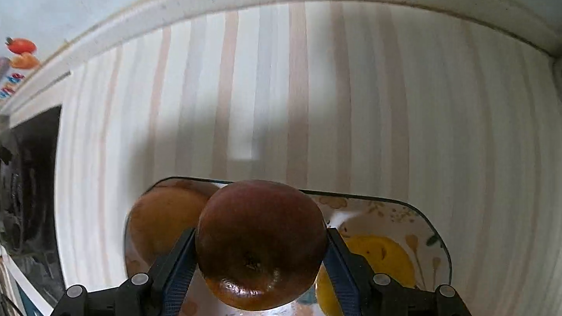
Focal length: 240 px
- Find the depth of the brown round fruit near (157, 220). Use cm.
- 13.6 cm
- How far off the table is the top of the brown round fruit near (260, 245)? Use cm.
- 9.9 cm
